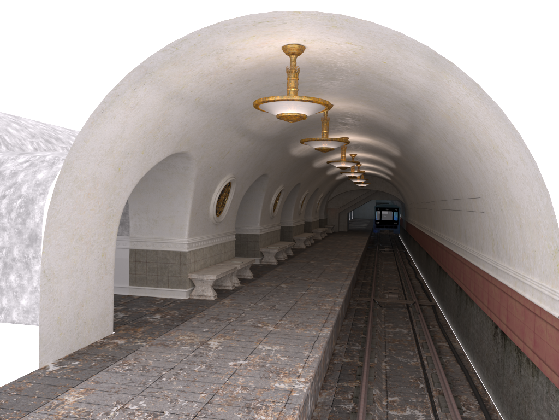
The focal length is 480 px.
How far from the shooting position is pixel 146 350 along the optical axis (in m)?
6.48

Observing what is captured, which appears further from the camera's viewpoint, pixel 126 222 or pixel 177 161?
pixel 126 222

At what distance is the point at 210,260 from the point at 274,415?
6.93 m

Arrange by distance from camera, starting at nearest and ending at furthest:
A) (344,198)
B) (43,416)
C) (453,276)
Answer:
(43,416) < (453,276) < (344,198)

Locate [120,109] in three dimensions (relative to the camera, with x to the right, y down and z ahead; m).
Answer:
(-1.94, -1.22, 5.91)

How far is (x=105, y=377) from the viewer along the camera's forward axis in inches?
215

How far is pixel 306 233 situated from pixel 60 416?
1995cm

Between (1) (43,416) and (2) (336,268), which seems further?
(2) (336,268)

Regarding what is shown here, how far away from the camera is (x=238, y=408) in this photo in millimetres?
4733

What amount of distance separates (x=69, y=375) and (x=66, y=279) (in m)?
1.22

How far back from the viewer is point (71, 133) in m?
12.6

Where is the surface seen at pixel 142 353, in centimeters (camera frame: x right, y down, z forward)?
(-179, 188, 634)

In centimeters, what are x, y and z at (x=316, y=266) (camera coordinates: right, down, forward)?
(119, 181, 1566)

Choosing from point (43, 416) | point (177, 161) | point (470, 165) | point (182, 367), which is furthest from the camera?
point (177, 161)

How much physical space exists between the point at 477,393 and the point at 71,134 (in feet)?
35.9

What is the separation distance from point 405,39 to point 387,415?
5.37m

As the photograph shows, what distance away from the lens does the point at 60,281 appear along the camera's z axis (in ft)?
19.8

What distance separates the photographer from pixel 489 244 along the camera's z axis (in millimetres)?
7621

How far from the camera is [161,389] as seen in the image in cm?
517

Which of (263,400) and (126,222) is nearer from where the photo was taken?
(263,400)

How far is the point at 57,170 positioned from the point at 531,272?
279 inches

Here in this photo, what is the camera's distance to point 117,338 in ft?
23.0

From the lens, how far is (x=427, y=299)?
51.6 ft
